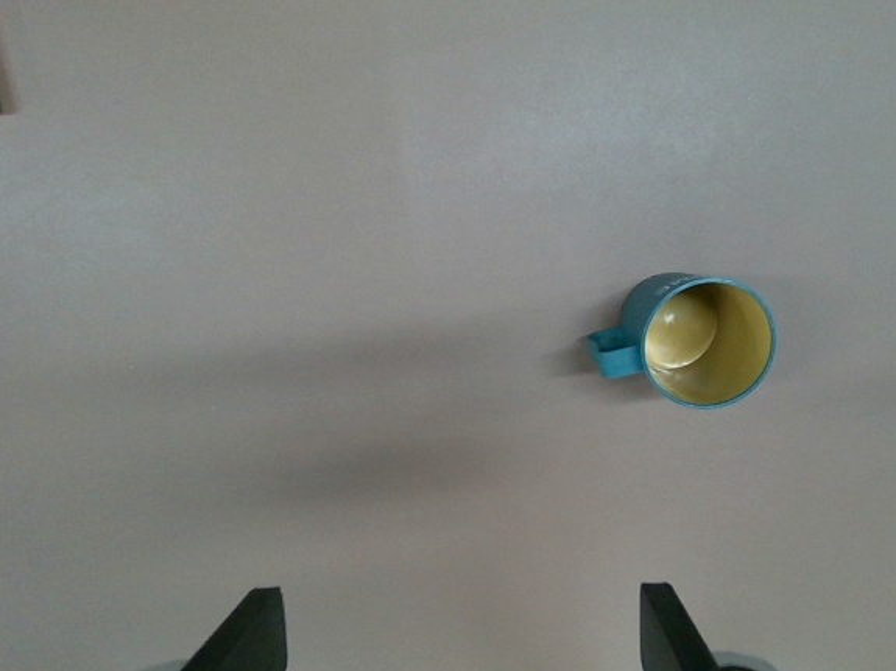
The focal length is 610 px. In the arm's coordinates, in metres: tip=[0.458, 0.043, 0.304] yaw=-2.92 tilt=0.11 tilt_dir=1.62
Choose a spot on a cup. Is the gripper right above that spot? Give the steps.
Cup: at (697, 333)
Going straight down, the gripper lands at: (490, 365)
Offset right in the image ≈ 0.157 m
Offset up in the image ≈ 0.023 m
Image right, in the arm's axes = (cos(yaw), sin(yaw)) = (cos(-2.92), sin(-2.92)) = (-0.976, -0.220)
Image up, in the arm's axes = (-sin(yaw), cos(yaw)) = (0.220, -0.976)
Move = offset right × image right + offset up × image up = 0.157 × (-0.976, -0.220) + 0.023 × (0.220, -0.976) = (-0.148, -0.057) m
Target = tip + move = (0.458, 0.043) + (-0.148, -0.057) = (0.310, -0.014) m
Distance to move = √((-0.148)² + (-0.057)²) = 0.159 m
Lined up (within 0.02 m)? 0.159 ≥ 0.02, so no
